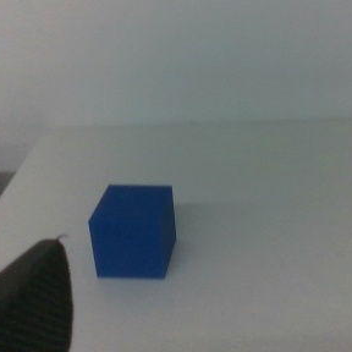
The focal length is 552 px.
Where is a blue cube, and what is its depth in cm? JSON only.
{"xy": [131, 231], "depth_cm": 38.7}
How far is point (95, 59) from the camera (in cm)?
61.1
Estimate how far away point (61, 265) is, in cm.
11.1
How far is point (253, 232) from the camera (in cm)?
45.6
